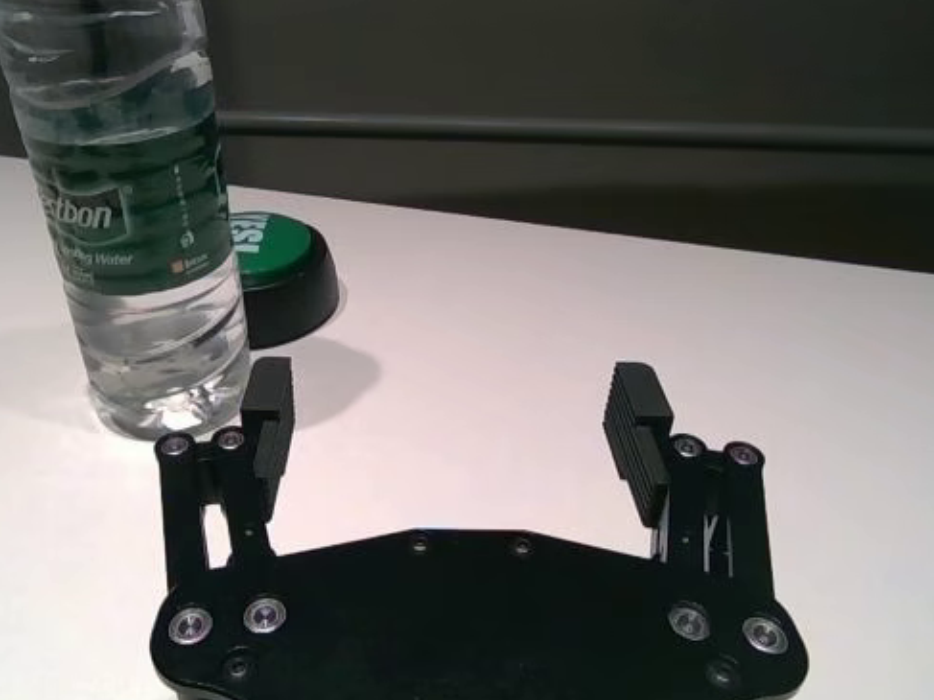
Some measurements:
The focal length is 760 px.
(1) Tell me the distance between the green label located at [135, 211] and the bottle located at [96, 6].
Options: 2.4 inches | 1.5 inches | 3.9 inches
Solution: 2.4 inches
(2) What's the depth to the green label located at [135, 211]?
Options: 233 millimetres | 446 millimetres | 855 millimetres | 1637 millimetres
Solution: 233 millimetres
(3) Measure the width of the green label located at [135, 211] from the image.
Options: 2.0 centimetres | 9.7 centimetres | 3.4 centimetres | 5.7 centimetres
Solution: 5.7 centimetres
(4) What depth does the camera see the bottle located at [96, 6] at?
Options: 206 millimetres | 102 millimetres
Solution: 206 millimetres
